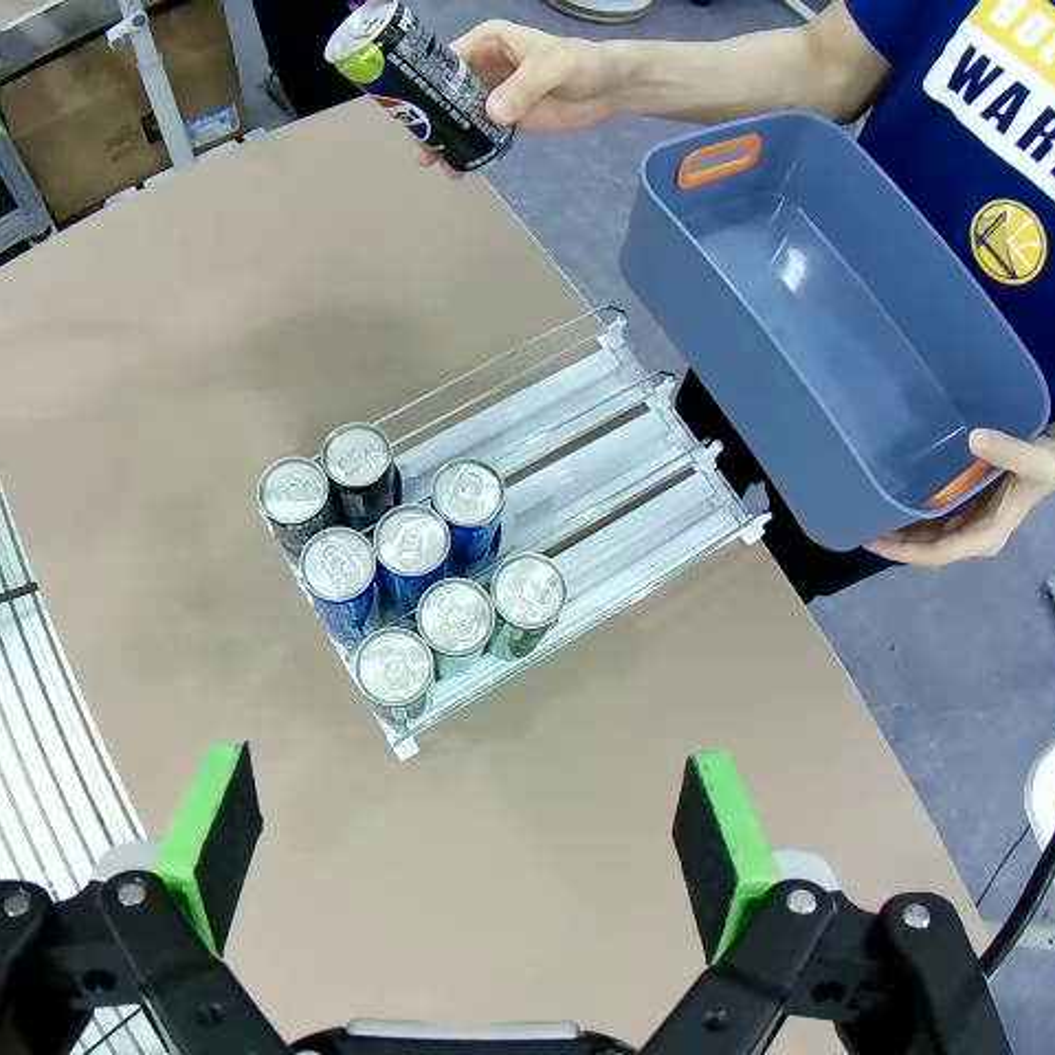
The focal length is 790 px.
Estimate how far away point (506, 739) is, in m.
0.631
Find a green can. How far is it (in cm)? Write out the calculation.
Location: (530, 587)
Edge pixels: (494, 605), (562, 608)
Size in pixels = sqrt((562 - 494)^2 + (608 - 605)^2) = 68 px
Actual size: about 4.5 cm
Distance from the camera = focal length * actual size / size in pixels = 790 * 4.5 / 68 = 52.3 cm
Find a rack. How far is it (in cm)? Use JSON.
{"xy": [618, 493], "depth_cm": 69.3}
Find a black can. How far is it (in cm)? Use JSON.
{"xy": [379, 49], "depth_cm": 34.6}
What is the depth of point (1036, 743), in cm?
155.9
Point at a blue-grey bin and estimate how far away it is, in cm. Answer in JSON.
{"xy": [842, 339], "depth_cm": 51.3}
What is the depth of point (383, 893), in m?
0.590
